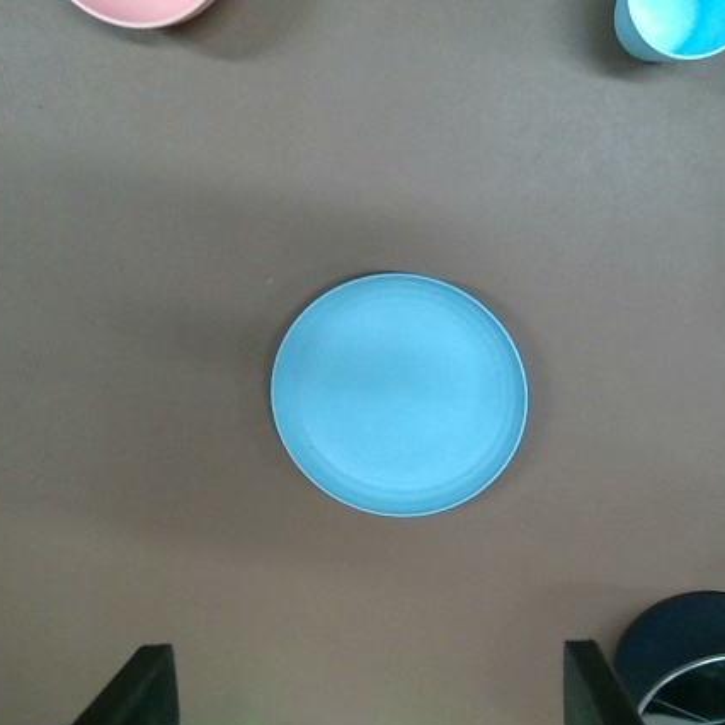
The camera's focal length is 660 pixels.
In the end effector frame, the vertical misalignment between the approach axis and the blue plate located at (397, 393) is 0.031 meters up.
The blue plate located at (397, 393) lies ahead of the gripper tips, along the gripper axis, by 0.369 meters.
